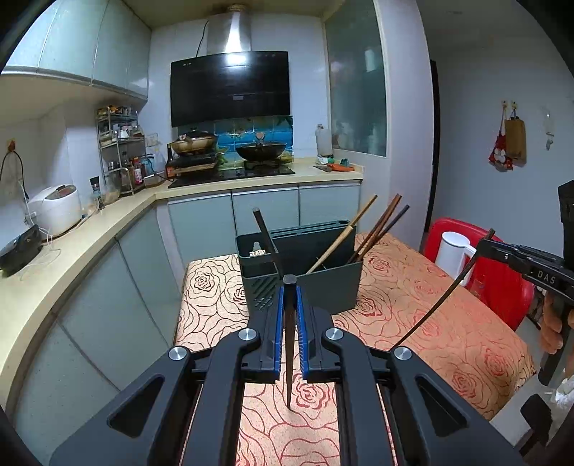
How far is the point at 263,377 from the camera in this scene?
0.066 metres

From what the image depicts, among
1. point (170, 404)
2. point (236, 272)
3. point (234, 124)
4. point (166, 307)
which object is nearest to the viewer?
point (170, 404)

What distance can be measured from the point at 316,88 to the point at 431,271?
1.572 meters

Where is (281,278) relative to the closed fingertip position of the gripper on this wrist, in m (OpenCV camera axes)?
(-0.007, 0.026, 0.201)

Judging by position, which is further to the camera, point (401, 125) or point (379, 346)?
point (401, 125)

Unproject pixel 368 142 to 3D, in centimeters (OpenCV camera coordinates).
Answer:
(46.1, -53.7, 109.6)

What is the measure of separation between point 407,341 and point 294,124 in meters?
1.610

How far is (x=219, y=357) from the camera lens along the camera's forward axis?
6.5 centimetres

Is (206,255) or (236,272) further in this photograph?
(206,255)

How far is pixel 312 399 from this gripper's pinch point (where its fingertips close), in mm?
230

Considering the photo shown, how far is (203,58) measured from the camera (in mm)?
1070

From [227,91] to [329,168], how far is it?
34.62 inches

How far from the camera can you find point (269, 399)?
253mm

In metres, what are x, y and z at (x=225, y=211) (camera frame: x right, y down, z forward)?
(-0.328, -0.142, 1.159)

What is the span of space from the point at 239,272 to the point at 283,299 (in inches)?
18.04

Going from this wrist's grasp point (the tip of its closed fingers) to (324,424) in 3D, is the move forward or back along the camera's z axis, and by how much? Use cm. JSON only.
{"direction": "forward", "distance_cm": 8.1}

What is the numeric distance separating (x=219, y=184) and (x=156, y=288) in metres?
0.631

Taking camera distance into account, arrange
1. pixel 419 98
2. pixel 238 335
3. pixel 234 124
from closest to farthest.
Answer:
1. pixel 238 335
2. pixel 419 98
3. pixel 234 124

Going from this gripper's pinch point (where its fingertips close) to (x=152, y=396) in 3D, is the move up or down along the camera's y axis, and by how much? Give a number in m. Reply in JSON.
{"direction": "down", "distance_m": 0.017}

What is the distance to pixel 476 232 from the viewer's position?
721mm

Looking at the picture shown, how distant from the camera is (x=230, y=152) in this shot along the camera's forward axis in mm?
1532

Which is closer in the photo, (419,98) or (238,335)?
(238,335)

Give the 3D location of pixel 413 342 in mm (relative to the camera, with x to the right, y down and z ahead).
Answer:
(227, 188, 317)

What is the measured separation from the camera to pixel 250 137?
1.511 m

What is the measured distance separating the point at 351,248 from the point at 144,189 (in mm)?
1390

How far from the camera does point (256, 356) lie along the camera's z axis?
0.071 metres

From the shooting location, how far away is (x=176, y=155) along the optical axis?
1297 millimetres
